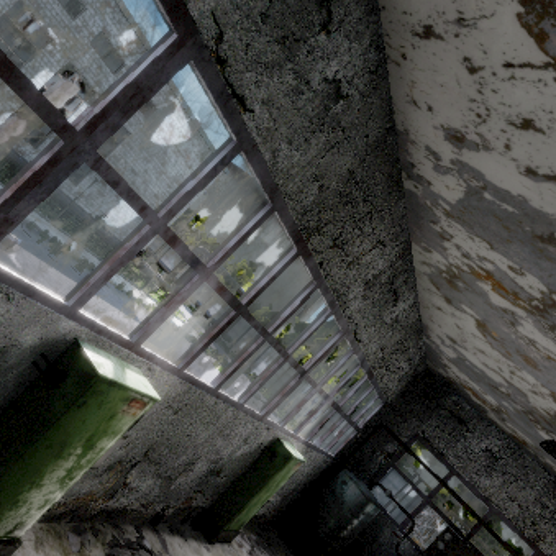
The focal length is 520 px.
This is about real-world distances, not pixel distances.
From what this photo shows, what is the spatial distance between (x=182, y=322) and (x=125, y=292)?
42.2 feet

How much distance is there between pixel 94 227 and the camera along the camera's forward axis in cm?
3060

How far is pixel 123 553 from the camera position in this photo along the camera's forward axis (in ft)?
26.3

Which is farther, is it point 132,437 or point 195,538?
point 195,538

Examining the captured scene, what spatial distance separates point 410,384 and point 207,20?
1679cm

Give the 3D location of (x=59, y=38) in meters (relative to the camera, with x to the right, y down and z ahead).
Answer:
(-11.93, -13.12, 25.68)

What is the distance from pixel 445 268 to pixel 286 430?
16.8ft

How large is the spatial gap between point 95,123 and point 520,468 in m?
17.6

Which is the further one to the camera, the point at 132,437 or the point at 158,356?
the point at 132,437

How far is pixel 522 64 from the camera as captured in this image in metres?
4.54

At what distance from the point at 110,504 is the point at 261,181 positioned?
566 centimetres

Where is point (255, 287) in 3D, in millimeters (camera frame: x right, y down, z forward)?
(-363, 94, 7264)

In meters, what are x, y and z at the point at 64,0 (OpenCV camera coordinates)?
(-16.17, -21.11, 35.31)

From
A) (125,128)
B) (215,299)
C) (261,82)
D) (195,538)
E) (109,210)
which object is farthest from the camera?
(215,299)

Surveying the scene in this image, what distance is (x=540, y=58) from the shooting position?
436cm

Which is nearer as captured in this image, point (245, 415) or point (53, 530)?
point (53, 530)

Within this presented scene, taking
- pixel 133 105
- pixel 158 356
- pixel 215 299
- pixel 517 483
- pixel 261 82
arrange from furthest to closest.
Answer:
pixel 215 299 > pixel 517 483 > pixel 158 356 > pixel 261 82 > pixel 133 105

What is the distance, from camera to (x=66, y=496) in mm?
7051

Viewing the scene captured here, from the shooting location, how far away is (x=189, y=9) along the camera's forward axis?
11.6 ft

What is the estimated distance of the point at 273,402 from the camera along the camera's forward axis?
10726 mm

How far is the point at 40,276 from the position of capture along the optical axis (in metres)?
16.2

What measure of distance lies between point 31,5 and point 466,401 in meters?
25.8

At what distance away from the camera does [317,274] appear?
27.2 ft
